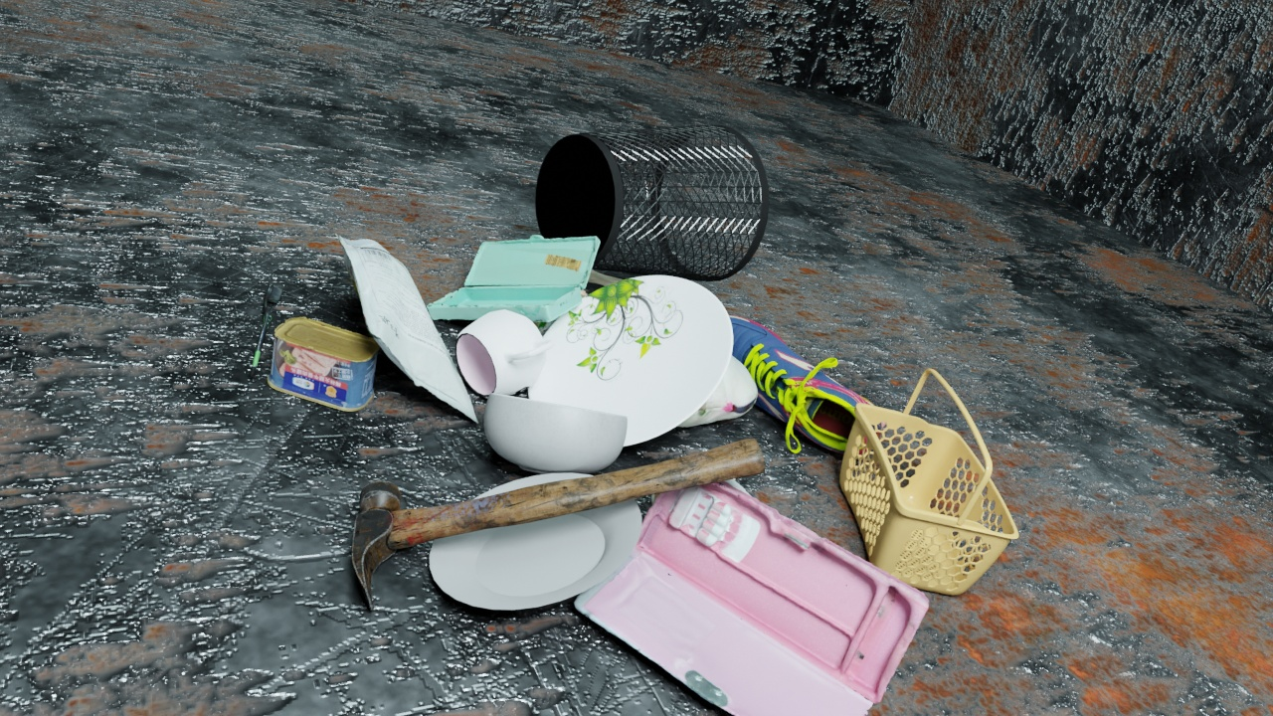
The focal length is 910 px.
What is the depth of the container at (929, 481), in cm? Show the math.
Edge pixels: (882, 407), (956, 594)
Physical span parallel to the image plane ≈ 19.9 cm
Span in pixels = sqrt((956 - 882)^2 + (594 - 407)^2) = 201 px
Distance from the camera = focal length * physical span / span in pixels = 910 * 19.9 / 201 = 90.1 cm
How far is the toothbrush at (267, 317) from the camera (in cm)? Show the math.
Edge pixels: (278, 284), (250, 366)
Physical span parallel to the image plane ≈ 9.0 cm
Span in pixels = sqrt((278 - 250)^2 + (366 - 284)^2) = 87 px
Distance from the camera = focal length * physical span / span in pixels = 910 * 9.0 / 87 = 94.1 cm
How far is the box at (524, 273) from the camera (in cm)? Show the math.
Edge pixels: (430, 315), (598, 239)
Physical span parallel to the image plane ≈ 21.6 cm
Span in pixels = sqrt((598 - 430)^2 + (315 - 239)^2) = 184 px
Distance from the camera = focal length * physical span / span in pixels = 910 * 21.6 / 184 = 106.8 cm
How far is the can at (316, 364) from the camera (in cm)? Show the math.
Edge pixels: (273, 345), (374, 377)
Physical span parallel to the image plane ≈ 10.3 cm
Span in pixels = sqrt((374 - 273)^2 + (377 - 345)^2) = 106 px
Distance from the camera = focal length * physical span / span in pixels = 910 * 10.3 / 106 = 88.4 cm
